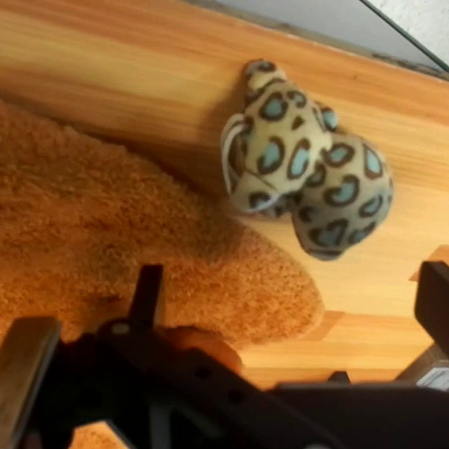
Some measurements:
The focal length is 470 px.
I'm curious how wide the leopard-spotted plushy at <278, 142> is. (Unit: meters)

about 0.062 meters

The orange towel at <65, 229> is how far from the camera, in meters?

about 0.164 meters

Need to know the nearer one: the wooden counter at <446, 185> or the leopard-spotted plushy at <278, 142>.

the leopard-spotted plushy

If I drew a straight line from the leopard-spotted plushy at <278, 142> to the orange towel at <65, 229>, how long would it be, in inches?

about 3.1 inches

